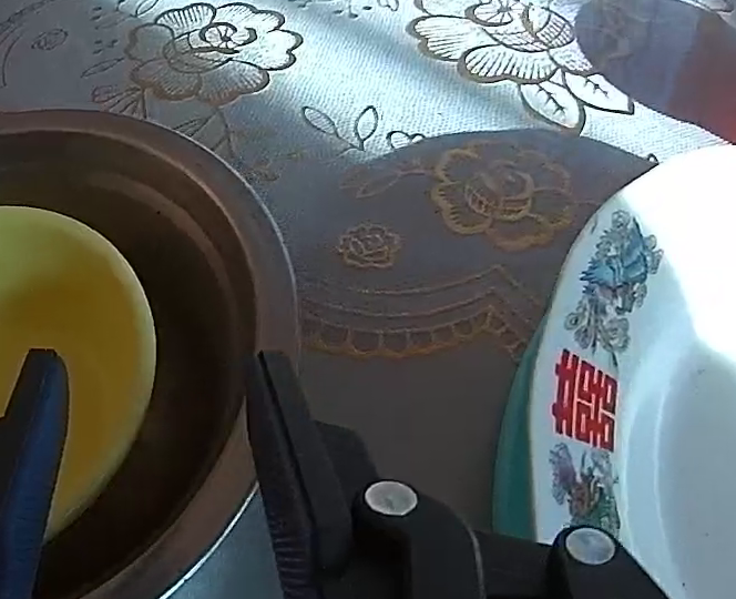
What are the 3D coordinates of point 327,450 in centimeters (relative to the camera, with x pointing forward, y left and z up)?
(9.4, 0.5, -2.1)

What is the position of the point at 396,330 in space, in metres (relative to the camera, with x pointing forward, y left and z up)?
(0.217, -0.009, -0.010)

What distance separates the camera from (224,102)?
0.283 metres

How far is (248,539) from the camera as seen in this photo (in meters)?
0.176

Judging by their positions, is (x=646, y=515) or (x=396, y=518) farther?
(x=646, y=515)

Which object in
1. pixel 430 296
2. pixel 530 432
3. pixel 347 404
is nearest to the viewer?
pixel 530 432

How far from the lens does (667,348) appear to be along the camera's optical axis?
0.175 metres

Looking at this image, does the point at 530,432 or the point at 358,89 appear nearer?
the point at 530,432

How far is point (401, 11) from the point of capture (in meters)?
0.328

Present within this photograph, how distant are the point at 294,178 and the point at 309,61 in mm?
77

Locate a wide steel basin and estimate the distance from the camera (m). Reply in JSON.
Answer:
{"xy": [50, 128], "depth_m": 0.193}

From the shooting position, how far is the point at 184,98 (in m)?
0.287

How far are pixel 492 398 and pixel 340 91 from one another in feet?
0.506

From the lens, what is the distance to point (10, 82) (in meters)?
0.297

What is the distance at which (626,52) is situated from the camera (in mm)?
309

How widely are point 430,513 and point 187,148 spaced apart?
13.9 cm

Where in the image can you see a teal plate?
(515, 410)

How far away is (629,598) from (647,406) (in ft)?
0.331

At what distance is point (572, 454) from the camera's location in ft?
0.458
